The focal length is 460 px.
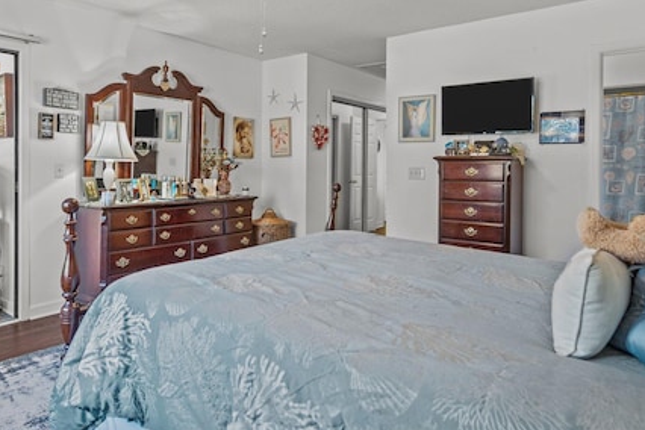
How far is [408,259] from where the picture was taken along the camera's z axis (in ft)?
6.94

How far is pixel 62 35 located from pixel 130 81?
0.66 meters

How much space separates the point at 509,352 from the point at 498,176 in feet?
9.02

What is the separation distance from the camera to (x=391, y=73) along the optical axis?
460 cm

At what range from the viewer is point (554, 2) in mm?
3592

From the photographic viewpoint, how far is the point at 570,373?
101 centimetres

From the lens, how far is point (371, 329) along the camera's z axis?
49.9 inches

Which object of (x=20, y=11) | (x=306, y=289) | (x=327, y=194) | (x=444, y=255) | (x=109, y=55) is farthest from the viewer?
(x=327, y=194)

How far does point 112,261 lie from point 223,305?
2503mm

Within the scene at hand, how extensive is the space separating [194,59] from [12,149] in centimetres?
195

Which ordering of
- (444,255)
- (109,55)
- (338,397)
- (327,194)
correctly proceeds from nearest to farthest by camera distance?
1. (338,397)
2. (444,255)
3. (109,55)
4. (327,194)

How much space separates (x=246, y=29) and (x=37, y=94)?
6.22 ft

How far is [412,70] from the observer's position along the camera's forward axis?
4468mm

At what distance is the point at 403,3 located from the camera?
141 inches

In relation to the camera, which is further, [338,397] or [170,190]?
[170,190]

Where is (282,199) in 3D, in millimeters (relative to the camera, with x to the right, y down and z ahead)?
(-488, -201, 5489)

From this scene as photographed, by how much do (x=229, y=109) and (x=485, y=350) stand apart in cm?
451

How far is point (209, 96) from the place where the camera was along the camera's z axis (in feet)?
16.0

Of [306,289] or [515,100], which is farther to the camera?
[515,100]

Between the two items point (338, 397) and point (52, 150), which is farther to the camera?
point (52, 150)

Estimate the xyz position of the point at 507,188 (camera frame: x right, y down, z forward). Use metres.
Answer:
(1.42, -0.22, 3.63)

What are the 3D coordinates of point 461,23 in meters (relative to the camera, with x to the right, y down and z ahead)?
(1.25, -1.74, 4.12)

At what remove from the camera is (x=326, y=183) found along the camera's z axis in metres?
5.64
